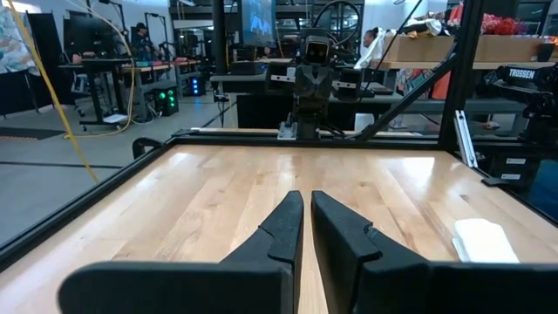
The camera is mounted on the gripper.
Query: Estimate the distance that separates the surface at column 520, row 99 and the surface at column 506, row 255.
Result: 0.561 m.
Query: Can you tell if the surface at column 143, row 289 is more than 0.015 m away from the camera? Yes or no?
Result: Yes.
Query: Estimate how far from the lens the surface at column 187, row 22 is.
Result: 4.850 m.
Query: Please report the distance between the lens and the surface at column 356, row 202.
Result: 0.483 m.
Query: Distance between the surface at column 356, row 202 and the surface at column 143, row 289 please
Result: 0.473 m.
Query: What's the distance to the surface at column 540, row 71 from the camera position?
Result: 0.644 m.
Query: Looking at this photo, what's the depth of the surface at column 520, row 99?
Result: 0.692 m.
